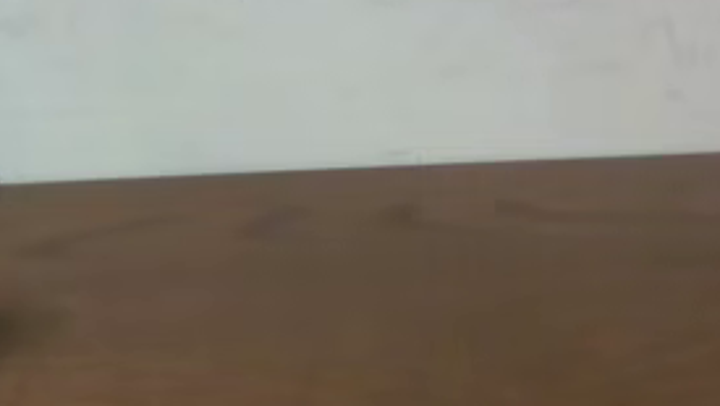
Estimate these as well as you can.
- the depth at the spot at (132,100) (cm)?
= 59.0
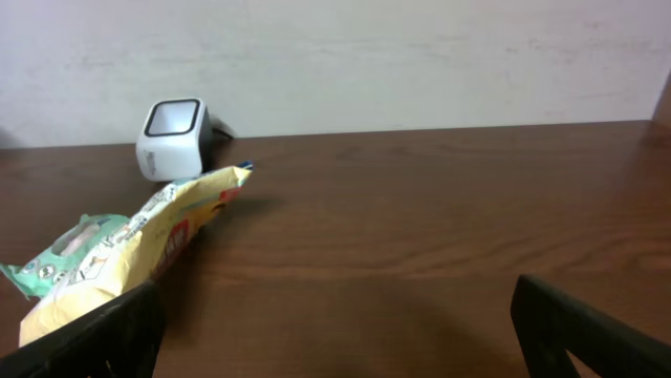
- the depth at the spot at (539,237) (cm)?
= 35.3
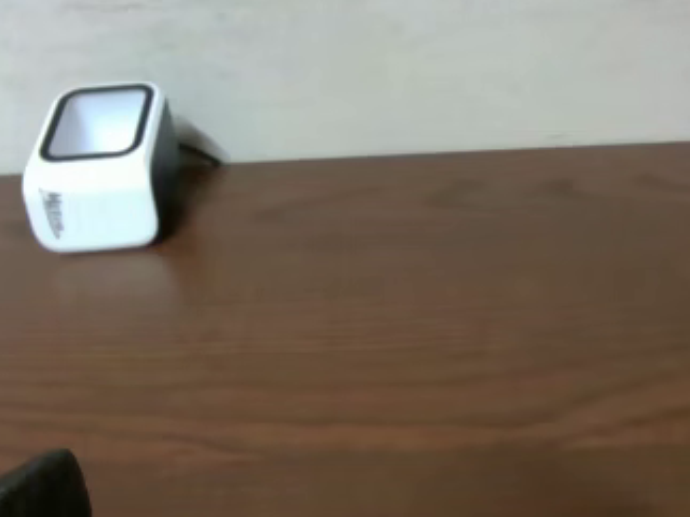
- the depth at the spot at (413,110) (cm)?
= 60.0
